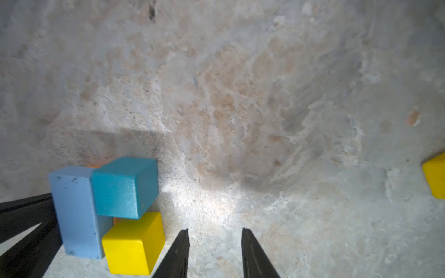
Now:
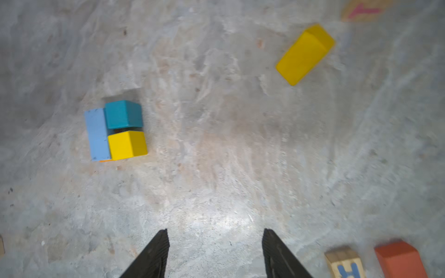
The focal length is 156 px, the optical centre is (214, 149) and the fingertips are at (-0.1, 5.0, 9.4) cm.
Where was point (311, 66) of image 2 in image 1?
out of view
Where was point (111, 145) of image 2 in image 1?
[106, 253]
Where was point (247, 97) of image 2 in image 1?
[357, 195]
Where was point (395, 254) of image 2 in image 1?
out of view
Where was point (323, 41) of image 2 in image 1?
out of view
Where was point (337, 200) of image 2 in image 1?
out of view
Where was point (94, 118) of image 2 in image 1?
[71, 193]
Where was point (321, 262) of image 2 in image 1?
out of view
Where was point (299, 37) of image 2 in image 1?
out of view
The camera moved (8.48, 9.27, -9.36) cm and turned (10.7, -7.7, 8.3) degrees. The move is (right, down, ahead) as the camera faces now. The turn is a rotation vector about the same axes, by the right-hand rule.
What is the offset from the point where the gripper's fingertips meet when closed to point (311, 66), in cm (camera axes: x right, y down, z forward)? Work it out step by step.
In image 1: out of view, so can't triangulate
Estimated depth ≈ 15.6 cm
Right of the camera ≈ 9.7 cm
Down from the camera ≈ -7.8 cm
Offset = (right, down, depth) - fingertips = (9.7, -7.8, 15.6) - (-0.1, 5.0, 9.4) = (9.8, -12.8, 6.2) cm
If I closed now, would that point be between the fingertips? no
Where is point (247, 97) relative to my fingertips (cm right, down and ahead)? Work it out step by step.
In image 1: (357, 195)
Lens distortion: small
With the camera's turn undone = (357, 195) rotated by (-10.7, 7.7, -8.3) degrees = (423, 211)
Disparity in x = 423 - 247 = 176 px
Pixels from centre = 423 - 214 = 209 px
Depth = (focal length * move right - pixels from centre * move ahead) / disparity = (156 * 8.48 - 209 * (-9.36)) / 176 = (1322.88 - (-1956.24)) / 176 = 3279.12 / 176 = 18.6 cm
Right of the camera ≈ 4.0 cm
Down from the camera ≈ -5.8 cm
Offset = (right, down, depth) - fingertips = (4.0, -5.8, 18.6) - (-0.1, 5.0, 9.4) = (4.1, -10.8, 9.2) cm
If I closed now, would that point be between the fingertips? no
